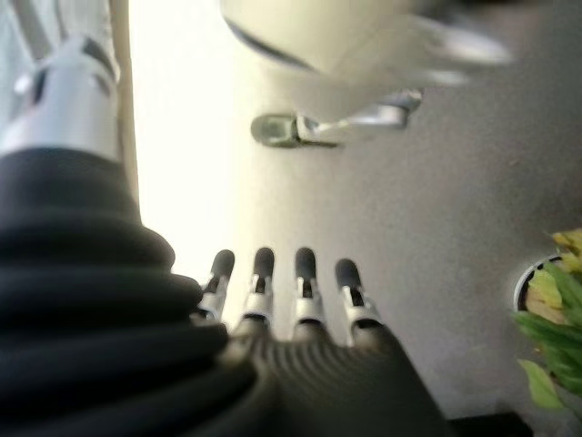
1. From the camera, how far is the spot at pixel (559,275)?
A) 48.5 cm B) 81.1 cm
A)
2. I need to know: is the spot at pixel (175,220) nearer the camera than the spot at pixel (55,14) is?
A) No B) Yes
A)
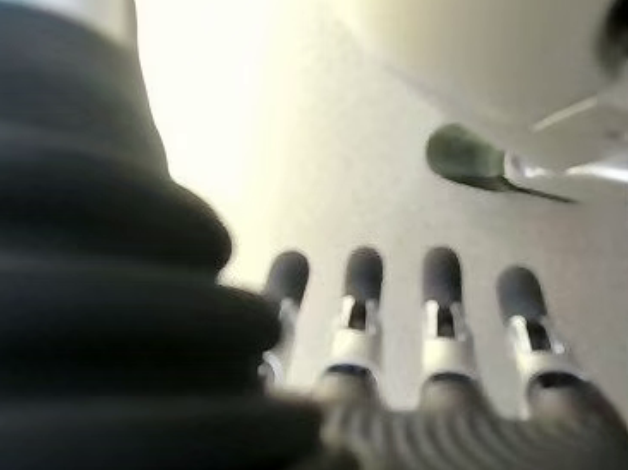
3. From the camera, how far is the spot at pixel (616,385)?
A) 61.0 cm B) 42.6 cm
A)
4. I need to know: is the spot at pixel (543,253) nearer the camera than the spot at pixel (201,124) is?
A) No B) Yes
B)
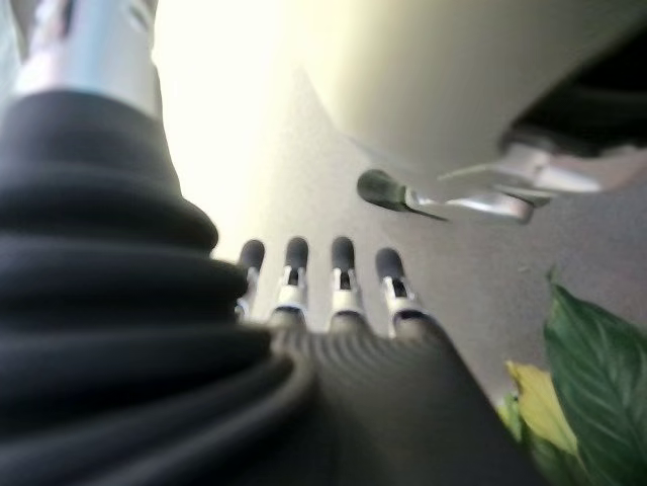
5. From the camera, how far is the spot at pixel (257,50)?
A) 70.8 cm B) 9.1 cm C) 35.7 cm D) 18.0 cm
A)
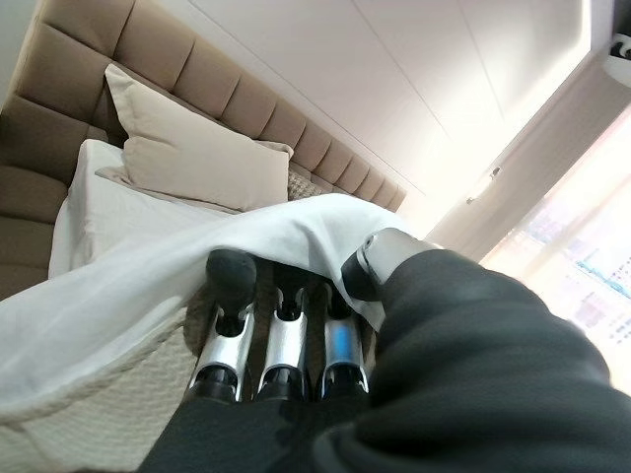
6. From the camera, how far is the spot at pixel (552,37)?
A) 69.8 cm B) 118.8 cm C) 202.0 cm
C)
